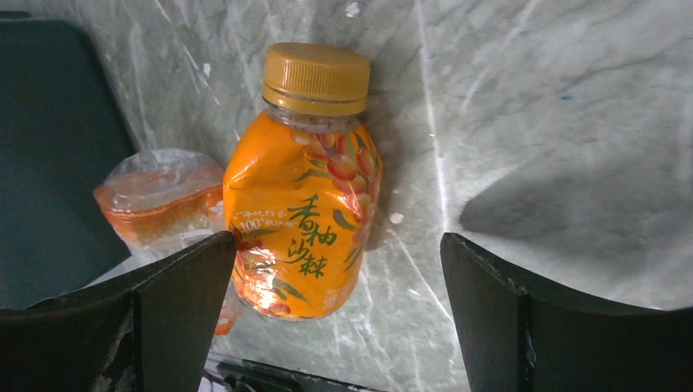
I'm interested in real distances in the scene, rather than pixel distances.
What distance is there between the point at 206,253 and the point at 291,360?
0.268 m

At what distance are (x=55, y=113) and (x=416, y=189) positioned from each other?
0.913ft

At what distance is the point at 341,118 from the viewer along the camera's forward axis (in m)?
0.136

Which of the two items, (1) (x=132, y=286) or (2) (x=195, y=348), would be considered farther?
(2) (x=195, y=348)

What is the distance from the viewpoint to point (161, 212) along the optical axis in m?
0.223

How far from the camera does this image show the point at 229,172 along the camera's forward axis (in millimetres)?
141

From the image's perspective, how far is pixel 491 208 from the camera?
0.469ft

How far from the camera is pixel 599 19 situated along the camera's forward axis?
9.7cm

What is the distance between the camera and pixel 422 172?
15.4cm

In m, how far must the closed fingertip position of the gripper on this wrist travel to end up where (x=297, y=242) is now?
0.018

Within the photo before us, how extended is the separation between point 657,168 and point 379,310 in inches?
6.29

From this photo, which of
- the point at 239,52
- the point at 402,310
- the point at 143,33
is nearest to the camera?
the point at 239,52

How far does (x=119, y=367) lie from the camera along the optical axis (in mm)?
76

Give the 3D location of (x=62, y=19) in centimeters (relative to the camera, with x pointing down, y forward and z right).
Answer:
(-14.5, 28.9, -24.0)

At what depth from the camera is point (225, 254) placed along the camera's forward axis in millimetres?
137

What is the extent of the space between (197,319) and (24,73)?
9.96 inches

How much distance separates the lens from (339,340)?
0.884 feet

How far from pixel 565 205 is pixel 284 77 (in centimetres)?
11.0

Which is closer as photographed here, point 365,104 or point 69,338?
point 69,338

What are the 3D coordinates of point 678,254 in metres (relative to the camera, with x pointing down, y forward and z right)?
(0.019, 0.112, 0.104)

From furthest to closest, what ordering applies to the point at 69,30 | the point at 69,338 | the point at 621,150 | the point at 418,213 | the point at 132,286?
the point at 69,30
the point at 418,213
the point at 621,150
the point at 132,286
the point at 69,338

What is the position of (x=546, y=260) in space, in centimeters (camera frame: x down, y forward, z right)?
(2.6, 14.0, 7.7)

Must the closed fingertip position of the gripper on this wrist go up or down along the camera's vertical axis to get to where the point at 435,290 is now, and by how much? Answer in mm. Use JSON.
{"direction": "down", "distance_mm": 31}

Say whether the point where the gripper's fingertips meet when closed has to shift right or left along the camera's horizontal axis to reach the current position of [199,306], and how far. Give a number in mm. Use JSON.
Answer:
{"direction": "left", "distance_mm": 44}

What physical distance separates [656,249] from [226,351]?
1.566 feet

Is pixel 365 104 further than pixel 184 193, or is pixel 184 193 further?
pixel 184 193

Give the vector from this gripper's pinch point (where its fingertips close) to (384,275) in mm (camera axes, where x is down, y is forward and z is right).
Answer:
(28, 53, 24)
